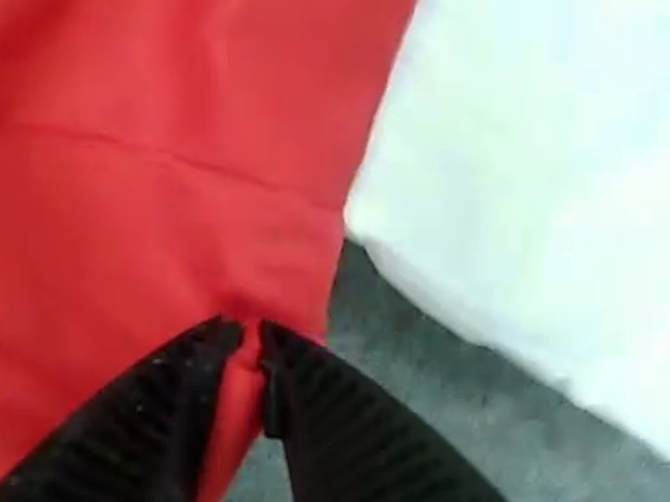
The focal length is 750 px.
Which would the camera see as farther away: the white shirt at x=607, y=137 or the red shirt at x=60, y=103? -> white shirt
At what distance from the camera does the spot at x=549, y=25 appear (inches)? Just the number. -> 7.7
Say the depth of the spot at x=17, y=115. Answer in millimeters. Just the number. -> 143
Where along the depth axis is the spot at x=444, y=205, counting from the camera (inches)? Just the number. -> 7.5
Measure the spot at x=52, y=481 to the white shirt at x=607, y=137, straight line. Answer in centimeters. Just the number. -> 16.6
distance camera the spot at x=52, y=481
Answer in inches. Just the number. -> 3.7
